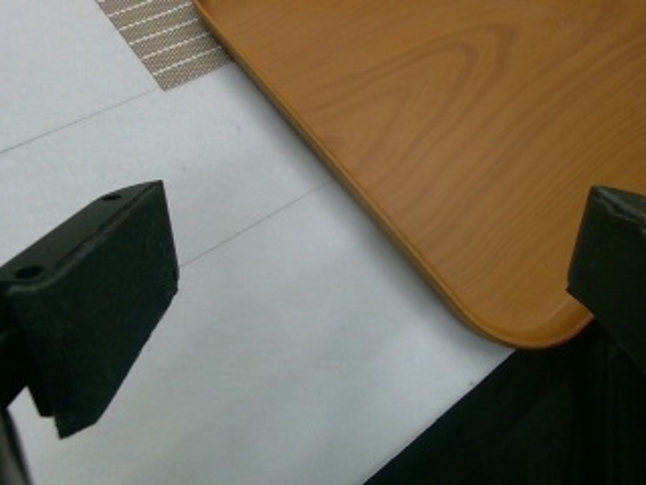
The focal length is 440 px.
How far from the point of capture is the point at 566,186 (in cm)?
20.7

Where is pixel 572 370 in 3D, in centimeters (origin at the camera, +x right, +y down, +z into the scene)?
(9.9, 5.1, 16.8)

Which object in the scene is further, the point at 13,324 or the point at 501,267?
the point at 501,267

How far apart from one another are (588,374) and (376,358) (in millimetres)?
85

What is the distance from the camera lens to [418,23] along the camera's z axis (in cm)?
24.9

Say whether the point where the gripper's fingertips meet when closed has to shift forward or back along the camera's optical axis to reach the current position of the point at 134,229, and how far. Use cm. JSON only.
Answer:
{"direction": "back", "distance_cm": 2.6}

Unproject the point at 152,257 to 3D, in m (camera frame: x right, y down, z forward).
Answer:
(-0.033, 0.003, 0.087)

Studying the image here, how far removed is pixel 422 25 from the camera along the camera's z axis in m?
0.25

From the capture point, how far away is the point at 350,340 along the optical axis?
0.564 ft

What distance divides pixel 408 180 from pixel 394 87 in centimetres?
5.7

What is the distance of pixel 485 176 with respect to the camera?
20.7 centimetres

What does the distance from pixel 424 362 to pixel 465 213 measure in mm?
71

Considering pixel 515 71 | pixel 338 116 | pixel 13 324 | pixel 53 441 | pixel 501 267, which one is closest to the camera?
pixel 13 324

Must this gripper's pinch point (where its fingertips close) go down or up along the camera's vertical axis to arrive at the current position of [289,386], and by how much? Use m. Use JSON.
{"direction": "down", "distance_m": 0.058}

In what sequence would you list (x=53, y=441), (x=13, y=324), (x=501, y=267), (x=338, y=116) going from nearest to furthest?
(x=13, y=324) < (x=53, y=441) < (x=501, y=267) < (x=338, y=116)

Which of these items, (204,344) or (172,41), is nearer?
(204,344)

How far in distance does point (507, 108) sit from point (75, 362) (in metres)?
0.23

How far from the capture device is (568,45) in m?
0.25

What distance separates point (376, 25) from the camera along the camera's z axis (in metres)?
0.25

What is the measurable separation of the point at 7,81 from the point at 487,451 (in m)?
0.27

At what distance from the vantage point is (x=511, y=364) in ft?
0.56

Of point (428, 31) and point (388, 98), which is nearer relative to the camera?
point (388, 98)

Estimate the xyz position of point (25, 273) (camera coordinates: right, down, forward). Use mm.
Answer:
(-43, 5, 65)

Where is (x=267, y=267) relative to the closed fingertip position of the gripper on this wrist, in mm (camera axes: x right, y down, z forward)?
(-33, 15, 76)

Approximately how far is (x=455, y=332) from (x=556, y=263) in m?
0.06

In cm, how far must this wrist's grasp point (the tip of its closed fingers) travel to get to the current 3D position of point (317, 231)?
8.6

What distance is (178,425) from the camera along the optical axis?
0.15m
